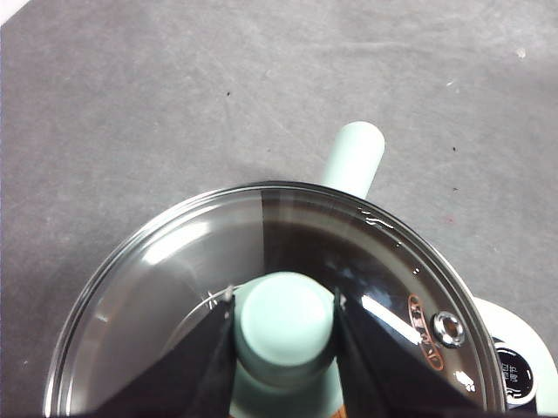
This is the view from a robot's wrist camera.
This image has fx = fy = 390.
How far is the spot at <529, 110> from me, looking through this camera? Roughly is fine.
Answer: 45 cm.
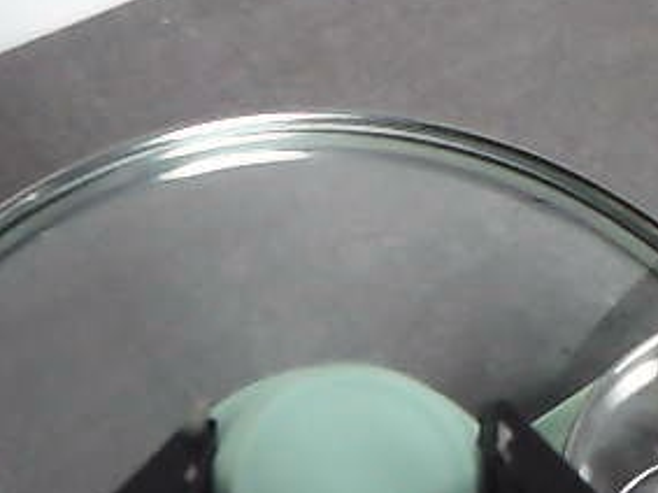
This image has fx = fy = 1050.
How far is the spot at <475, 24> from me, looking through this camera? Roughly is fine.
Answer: 58 cm.
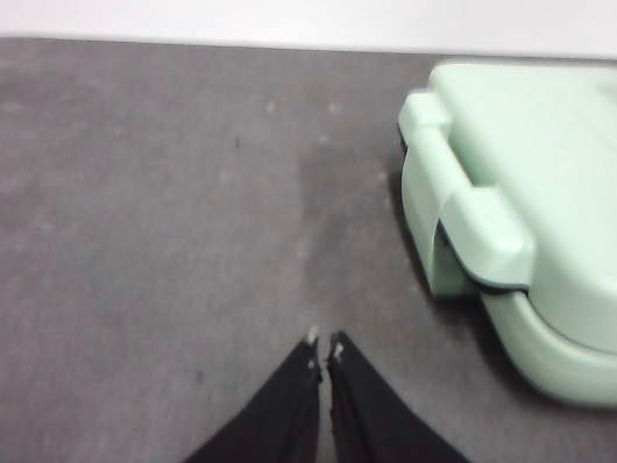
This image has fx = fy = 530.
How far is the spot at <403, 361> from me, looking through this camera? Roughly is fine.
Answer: 27 cm.
